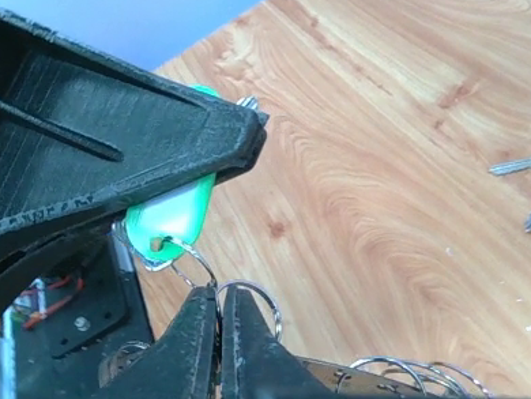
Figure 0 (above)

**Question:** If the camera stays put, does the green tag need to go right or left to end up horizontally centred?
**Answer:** Right.

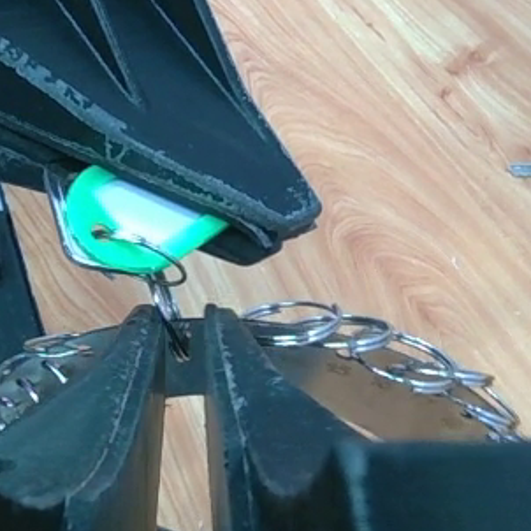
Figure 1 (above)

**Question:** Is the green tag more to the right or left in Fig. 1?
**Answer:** Left.

